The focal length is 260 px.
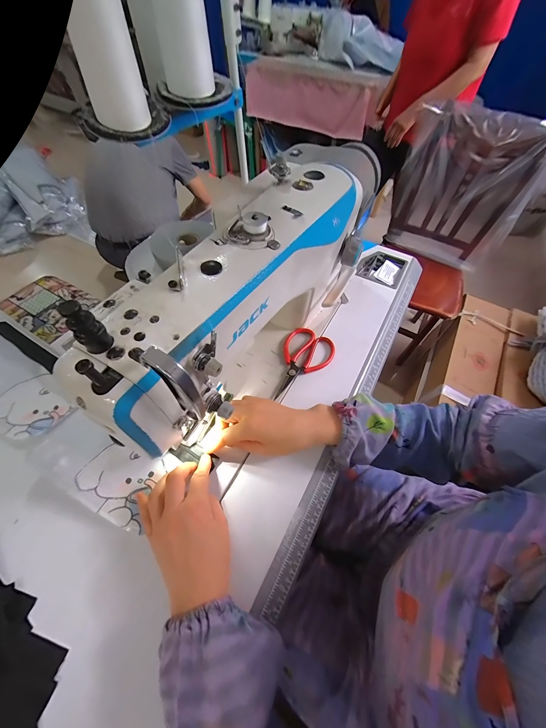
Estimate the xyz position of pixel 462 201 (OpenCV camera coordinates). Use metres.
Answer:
(0.743, -0.638, 1.026)

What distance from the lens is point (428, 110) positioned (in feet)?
3.034

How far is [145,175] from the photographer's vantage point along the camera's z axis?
3.490ft

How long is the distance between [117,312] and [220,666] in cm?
30.2

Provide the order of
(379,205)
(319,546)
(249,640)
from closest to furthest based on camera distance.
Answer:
(249,640) < (319,546) < (379,205)

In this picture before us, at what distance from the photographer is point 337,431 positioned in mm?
340

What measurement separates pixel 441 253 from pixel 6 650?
1.578 m

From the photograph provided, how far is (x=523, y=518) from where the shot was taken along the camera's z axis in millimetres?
231

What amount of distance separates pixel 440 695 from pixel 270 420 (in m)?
0.259

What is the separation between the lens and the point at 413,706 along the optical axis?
0.207 meters

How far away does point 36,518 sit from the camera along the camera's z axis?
320mm

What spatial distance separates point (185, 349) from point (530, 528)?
0.324 metres

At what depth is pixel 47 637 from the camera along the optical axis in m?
0.269

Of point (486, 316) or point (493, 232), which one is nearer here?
point (486, 316)

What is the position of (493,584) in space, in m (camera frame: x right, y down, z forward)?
(0.182, 0.182, 0.216)

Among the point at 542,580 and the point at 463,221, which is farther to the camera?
the point at 463,221

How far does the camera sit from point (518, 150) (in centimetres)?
83.9

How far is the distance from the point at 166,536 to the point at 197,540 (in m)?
0.035

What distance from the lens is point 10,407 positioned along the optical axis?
39.2cm

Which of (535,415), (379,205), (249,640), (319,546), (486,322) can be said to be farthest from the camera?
(379,205)

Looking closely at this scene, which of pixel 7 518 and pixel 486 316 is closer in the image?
pixel 7 518

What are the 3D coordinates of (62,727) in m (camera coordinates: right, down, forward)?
(-0.191, 0.331, 0.238)

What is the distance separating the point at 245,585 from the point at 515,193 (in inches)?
60.43
